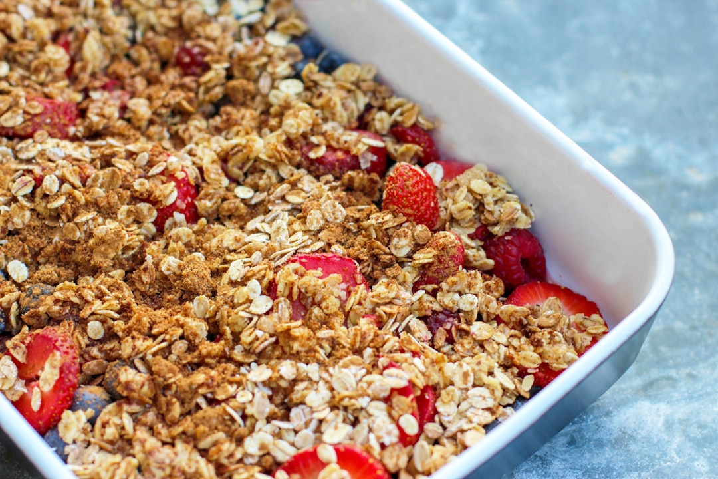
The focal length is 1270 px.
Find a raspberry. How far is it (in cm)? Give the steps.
Pixel: (516, 257)
Edge pixels: (490, 237), (545, 279)
Apparent span = √((545 − 490)² + (279 − 237)²) = 69 px
True span ≈ 2.2 cm
Distance = focal length × true span ÷ apparent span = 1270 × 2.2 ÷ 69 = 40.5 cm
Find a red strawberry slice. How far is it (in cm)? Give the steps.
Pixel: (47, 361)
Edge pixels: (40, 433), (53, 326)
Apparent span = √((53 − 40)² + (433 − 326)²) = 108 px
True span ≈ 2.9 cm
Distance = focal length × true span ÷ apparent span = 1270 × 2.9 ÷ 108 = 34.1 cm
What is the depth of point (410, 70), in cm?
42.6
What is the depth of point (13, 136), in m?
0.412
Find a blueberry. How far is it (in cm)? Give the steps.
Pixel: (33, 304)
Edge pixels: (29, 325), (39, 283)
Apparent span = √((39 − 29)² + (325 − 283)²) = 43 px
True span ≈ 1.3 cm
Distance = focal length × true span ÷ apparent span = 1270 × 1.3 ÷ 43 = 38.4 cm
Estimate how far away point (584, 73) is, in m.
0.523
